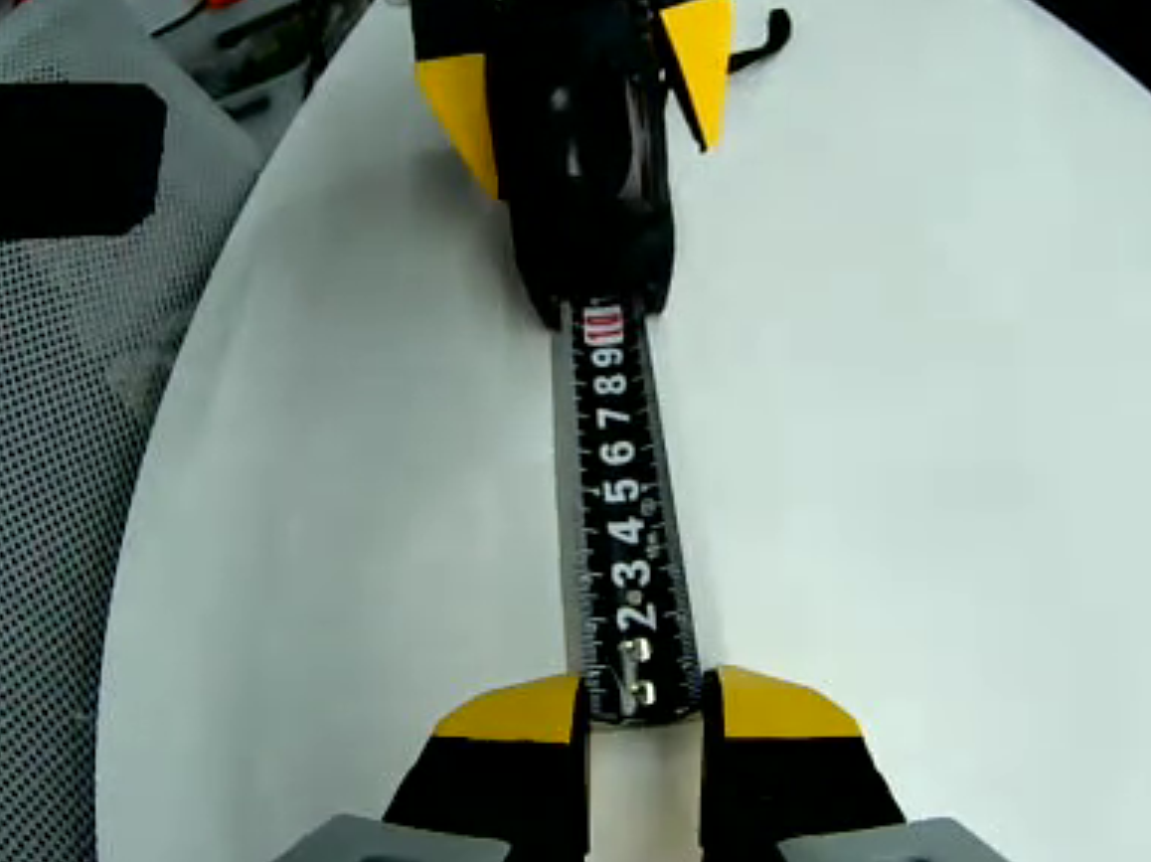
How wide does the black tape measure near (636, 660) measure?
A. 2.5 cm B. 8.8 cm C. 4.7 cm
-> A
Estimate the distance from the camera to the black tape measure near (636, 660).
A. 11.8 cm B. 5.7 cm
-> A
